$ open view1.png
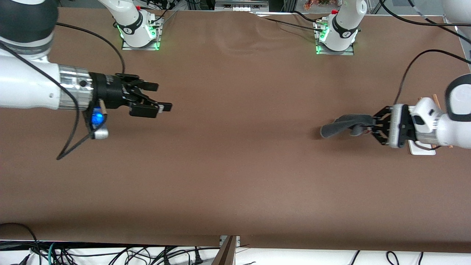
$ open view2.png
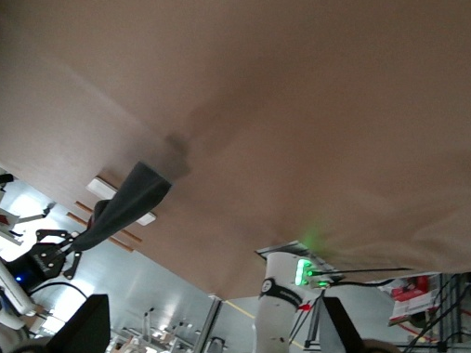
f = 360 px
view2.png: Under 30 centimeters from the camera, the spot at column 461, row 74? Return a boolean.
false
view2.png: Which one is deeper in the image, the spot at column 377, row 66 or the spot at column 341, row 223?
the spot at column 341, row 223
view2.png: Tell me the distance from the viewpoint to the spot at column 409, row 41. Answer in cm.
50.5 centimeters
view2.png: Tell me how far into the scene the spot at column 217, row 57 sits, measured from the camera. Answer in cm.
64.4 centimeters
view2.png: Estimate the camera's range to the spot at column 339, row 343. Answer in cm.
11.8 centimeters
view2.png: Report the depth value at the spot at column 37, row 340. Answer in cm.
13.7 centimeters
